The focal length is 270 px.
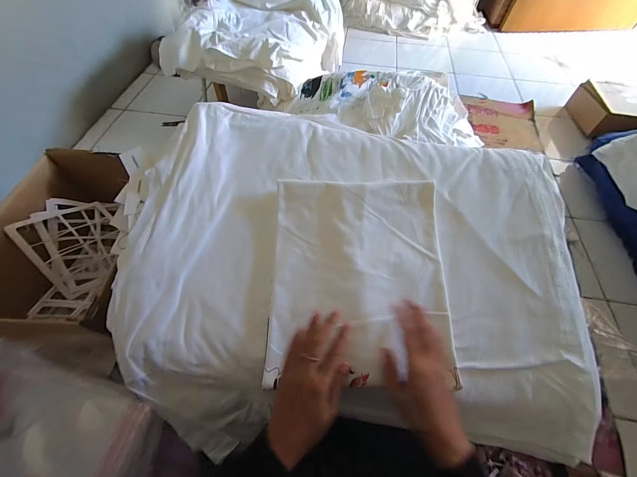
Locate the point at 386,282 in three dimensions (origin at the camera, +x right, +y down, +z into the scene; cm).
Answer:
(10.4, 6.7, 41.6)

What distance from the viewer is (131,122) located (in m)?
1.213

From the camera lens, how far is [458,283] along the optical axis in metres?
0.443

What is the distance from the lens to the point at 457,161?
0.525 metres

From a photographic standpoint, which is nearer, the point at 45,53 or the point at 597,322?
the point at 597,322

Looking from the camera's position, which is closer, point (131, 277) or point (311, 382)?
point (311, 382)

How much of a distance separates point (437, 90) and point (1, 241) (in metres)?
1.207

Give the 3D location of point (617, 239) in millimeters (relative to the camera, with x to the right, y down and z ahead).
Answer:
(1035, 2, 938)

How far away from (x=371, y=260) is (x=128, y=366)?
1.266ft

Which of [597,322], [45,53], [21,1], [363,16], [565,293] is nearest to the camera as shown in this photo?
[565,293]

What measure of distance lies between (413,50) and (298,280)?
192.9 cm

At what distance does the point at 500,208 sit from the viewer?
0.487m

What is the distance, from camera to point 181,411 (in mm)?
423

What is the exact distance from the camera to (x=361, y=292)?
1.338 feet

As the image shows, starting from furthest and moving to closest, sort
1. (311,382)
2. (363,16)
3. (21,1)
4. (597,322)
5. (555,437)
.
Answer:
(363,16) → (21,1) → (597,322) → (555,437) → (311,382)

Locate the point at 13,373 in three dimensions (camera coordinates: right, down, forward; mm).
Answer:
(-708, 312, 628)

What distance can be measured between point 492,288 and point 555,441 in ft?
0.701

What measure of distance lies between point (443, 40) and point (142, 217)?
2080mm

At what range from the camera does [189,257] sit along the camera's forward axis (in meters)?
0.437

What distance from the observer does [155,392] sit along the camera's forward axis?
15.79 inches

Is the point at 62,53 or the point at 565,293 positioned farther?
the point at 62,53

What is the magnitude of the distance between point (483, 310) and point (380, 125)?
628 mm

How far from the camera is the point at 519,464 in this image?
585 millimetres
